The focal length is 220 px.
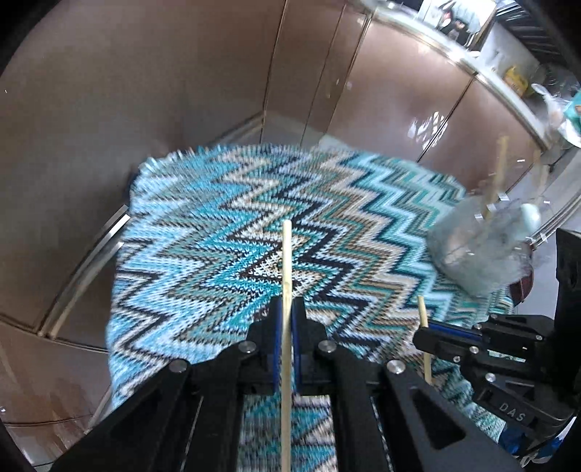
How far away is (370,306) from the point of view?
0.199m

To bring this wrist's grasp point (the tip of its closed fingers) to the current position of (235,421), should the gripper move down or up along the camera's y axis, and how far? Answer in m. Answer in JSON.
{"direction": "down", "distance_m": 0.017}

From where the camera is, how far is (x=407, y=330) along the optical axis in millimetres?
192

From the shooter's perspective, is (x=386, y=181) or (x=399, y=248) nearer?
(x=399, y=248)

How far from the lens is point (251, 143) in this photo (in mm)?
447

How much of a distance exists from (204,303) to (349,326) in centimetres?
12.8

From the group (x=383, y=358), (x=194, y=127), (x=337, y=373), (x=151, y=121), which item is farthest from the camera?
(x=194, y=127)

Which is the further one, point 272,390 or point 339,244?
point 339,244

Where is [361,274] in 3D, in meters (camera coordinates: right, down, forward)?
(0.074, 0.030, 0.213)

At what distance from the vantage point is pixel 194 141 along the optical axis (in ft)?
0.953

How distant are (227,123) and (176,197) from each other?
19.8cm

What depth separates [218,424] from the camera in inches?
1.77

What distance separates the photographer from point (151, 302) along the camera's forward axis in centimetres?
16.2

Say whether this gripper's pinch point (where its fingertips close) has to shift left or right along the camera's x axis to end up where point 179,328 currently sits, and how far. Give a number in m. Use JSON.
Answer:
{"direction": "left", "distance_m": 0.088}

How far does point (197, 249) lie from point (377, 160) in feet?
0.927

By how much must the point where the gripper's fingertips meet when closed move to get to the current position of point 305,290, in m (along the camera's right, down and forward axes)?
(0.016, 0.006, 0.065)

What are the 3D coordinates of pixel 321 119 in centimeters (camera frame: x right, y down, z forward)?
(14.0, -50.9, 79.7)

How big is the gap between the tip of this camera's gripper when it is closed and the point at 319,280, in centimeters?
7.7

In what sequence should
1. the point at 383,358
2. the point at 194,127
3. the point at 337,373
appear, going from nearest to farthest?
the point at 337,373
the point at 383,358
the point at 194,127

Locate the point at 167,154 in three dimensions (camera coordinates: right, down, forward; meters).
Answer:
(-0.164, -0.123, 0.257)

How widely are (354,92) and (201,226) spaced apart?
0.904 metres

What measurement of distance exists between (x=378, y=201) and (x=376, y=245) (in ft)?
0.222

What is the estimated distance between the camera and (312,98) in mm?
584

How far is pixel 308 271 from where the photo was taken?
0.670 feet

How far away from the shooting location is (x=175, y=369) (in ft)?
0.213

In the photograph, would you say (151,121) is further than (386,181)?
No

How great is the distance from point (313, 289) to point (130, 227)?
0.643ft
